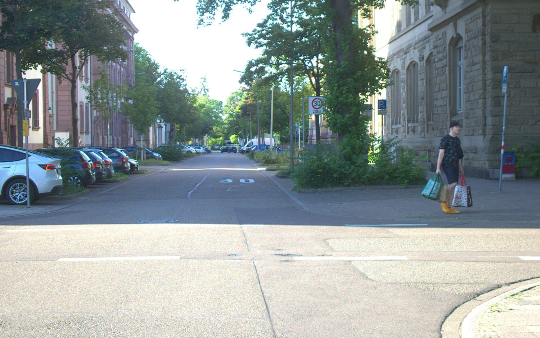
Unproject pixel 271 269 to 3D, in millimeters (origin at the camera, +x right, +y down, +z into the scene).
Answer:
(41, 1246, 11692)

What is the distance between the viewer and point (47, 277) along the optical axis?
36.0 ft

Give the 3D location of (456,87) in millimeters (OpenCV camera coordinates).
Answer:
(7253, -2985, 37149)

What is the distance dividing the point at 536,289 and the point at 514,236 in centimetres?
504

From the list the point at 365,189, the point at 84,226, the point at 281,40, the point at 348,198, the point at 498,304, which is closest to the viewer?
the point at 498,304

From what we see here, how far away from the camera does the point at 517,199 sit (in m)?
23.1

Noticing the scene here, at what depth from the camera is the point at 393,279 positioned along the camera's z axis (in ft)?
35.7

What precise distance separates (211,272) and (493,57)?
22.6 metres

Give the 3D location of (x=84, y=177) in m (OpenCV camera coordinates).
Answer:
(-6.23, 0.41, 32.69)

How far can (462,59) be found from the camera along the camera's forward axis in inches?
1452

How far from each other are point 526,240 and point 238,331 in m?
8.20

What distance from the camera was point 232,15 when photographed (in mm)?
32814

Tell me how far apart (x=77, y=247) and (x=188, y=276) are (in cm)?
364

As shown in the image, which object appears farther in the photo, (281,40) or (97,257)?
(281,40)

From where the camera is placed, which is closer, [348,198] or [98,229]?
[98,229]

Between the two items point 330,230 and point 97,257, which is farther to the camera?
point 330,230

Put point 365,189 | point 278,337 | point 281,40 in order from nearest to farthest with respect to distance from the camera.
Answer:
point 278,337 < point 365,189 < point 281,40

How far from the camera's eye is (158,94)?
7387 centimetres

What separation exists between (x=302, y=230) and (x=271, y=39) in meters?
26.6

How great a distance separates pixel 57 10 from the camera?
3300cm

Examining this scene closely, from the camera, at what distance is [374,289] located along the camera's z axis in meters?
10.3

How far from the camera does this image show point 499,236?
1541 cm

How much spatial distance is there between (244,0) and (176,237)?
63.0ft
